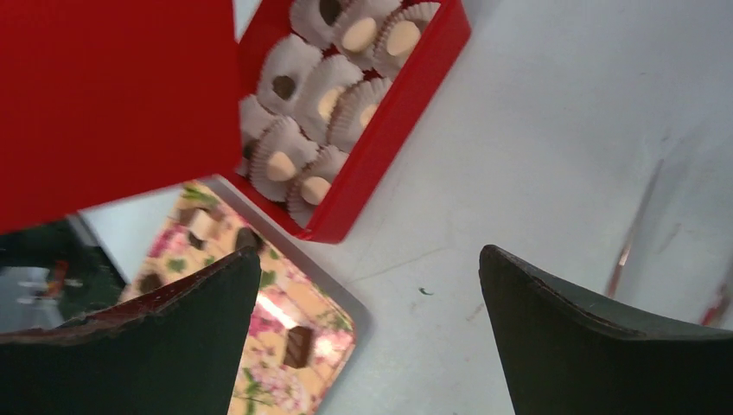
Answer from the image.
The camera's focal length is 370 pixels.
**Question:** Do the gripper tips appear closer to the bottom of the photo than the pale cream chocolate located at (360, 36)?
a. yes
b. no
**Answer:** a

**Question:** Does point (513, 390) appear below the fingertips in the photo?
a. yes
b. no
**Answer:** a

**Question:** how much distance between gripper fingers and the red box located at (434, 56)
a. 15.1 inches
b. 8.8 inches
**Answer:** b

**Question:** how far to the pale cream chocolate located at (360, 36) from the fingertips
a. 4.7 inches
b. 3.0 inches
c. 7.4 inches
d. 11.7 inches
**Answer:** d

